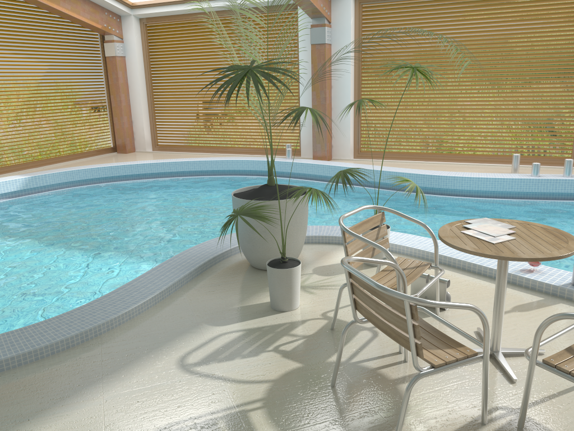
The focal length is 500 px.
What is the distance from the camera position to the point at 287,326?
3281 mm

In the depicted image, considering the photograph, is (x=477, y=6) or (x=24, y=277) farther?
(x=477, y=6)

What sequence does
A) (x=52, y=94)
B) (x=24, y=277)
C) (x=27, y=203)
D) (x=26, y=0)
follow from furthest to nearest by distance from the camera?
1. (x=52, y=94)
2. (x=26, y=0)
3. (x=27, y=203)
4. (x=24, y=277)

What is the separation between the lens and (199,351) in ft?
9.85

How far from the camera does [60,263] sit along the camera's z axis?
5325 millimetres

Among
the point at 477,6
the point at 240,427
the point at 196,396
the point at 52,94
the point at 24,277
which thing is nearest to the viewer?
the point at 240,427

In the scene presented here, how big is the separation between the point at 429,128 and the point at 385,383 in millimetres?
7671

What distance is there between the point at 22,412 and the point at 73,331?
68cm

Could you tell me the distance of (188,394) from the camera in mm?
2597

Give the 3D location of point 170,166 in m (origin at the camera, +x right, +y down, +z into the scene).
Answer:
(-2.31, -0.97, 9.85)

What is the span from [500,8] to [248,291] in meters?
7.39

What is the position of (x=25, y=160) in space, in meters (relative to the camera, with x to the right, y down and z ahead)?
(-8.15, -1.72, 15.50)

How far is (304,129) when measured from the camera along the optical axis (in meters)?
10.0

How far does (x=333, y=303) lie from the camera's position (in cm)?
359

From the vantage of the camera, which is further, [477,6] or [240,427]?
[477,6]

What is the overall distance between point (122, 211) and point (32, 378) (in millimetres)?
4848

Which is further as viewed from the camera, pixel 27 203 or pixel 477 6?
pixel 477 6

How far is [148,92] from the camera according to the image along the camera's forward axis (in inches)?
459

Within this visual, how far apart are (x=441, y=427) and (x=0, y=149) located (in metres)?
16.2

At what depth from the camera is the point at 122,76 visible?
1136 cm

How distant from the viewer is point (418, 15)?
9.09m

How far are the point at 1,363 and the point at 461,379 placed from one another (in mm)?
2565

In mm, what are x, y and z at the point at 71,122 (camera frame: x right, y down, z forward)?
(-6849, -2948, 15797)
